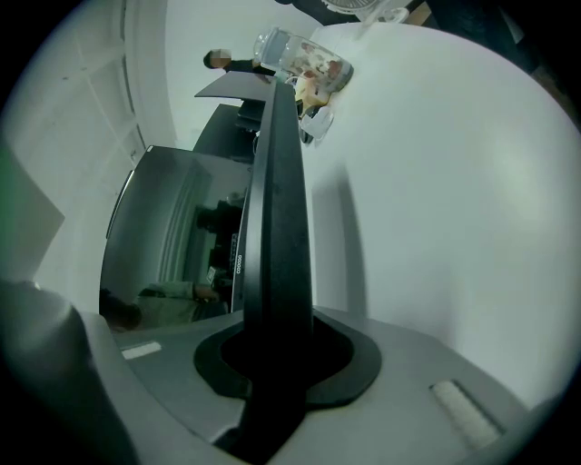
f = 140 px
The keyboard at column 278, row 200 sits 0.079 meters from the camera.
The surface at column 232, row 281 has a depth from the camera of 0.308 meters.
The surface at column 349, row 215 has a depth from the camera of 0.168 meters.
The camera's distance to the surface at column 192, row 196 comes out to 0.312 meters.
